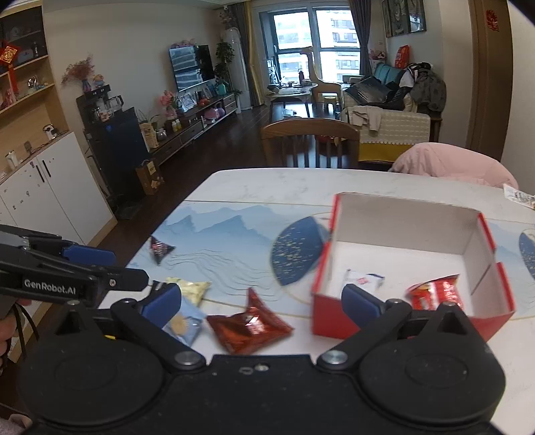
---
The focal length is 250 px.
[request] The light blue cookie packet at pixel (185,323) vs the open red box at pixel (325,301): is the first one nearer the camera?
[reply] no
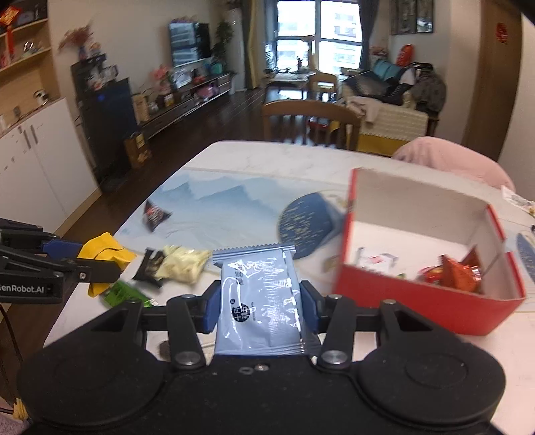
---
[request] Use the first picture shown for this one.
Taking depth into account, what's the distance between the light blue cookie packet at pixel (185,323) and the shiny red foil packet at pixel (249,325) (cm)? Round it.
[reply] 10cm
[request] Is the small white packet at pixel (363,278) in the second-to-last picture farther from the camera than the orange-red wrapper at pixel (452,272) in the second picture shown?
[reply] yes
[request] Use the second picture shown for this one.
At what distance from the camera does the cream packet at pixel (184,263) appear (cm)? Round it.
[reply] 34cm
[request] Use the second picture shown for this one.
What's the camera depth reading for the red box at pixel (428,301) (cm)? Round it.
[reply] 23cm
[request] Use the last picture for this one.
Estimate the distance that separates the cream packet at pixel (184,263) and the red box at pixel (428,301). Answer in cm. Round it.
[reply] 32cm
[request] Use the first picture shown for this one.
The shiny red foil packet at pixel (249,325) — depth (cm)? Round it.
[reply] 31cm
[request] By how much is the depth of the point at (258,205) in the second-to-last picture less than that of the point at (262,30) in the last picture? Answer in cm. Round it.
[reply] 306cm
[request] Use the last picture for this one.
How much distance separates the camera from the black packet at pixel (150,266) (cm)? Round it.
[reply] 35cm
